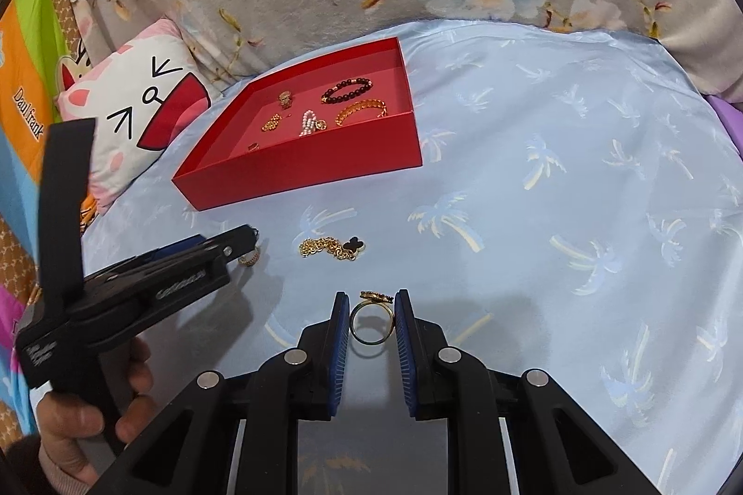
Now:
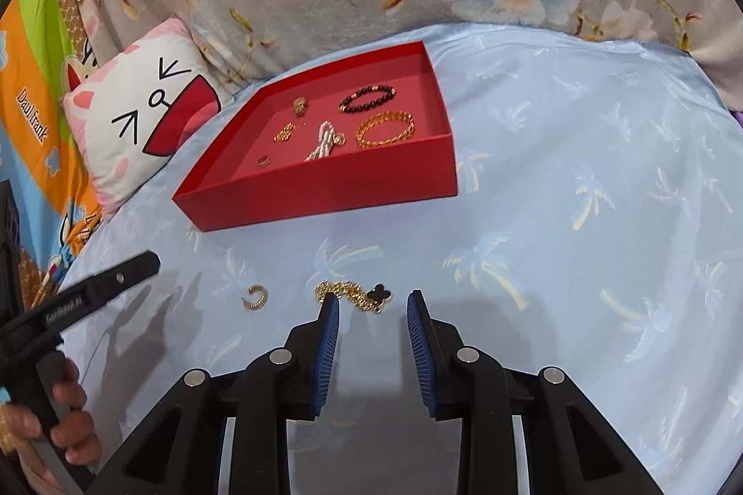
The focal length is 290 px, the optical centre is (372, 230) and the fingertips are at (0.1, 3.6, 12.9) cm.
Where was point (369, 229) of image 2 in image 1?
[346, 195]
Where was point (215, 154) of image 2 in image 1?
[209, 142]
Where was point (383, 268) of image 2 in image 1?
[357, 223]
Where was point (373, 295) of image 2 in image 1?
[348, 246]
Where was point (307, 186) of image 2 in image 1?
[293, 161]
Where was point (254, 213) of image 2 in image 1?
[245, 190]
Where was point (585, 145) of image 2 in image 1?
[540, 121]
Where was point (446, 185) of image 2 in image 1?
[412, 157]
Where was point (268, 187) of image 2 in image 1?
[259, 162]
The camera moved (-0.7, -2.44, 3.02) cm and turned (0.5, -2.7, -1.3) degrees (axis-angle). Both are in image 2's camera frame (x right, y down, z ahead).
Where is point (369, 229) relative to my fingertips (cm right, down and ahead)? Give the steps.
Match in image 1: (346, 195)
Lens distortion: small
With the camera's turn undone = (346, 195) rotated by (-0.5, 2.7, 1.3) degrees = (361, 197)
Parallax in y = 197 - 229 = -32 px
Pixels from centre = 197 - 230 = -33 px
Depth = (focal length * move down - pixels from centre * move ahead) / parallax = (290 * (-2.44) - (-33) * 3.02) / (-32) = (-707.6 - (-99.66)) / (-32) = -607.94 / (-32) = 19.0 cm
Right of the camera = (x - centre x) * depth / focal length = (369 - 372) * 19.0 / 290 = -0.2 cm
Down from the camera = (y - centre y) * depth / focal length = (229 - 230) * 19.0 / 290 = -0.1 cm
From the fingertips = (right, down, depth) - fingertips = (-0.2, -0.1, 19.0) - (0.1, 3.6, 12.9) = (-0.3, -3.7, 6.1) cm
Between the fingers? no
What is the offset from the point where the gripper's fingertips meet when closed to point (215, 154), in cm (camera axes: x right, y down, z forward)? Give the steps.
Match in image 1: (209, 142)
Lens distortion: too large to triangulate
Depth by eye: about 27.7 cm
Right of the camera: about -17.3 cm
Down from the camera: about -8.3 cm
From the fingertips = (right, down, depth) - fingertips = (-17.3, -8.3, 27.7) - (0.1, 3.6, 12.9) = (-17.4, -11.9, 14.8) cm
Between the fingers? no
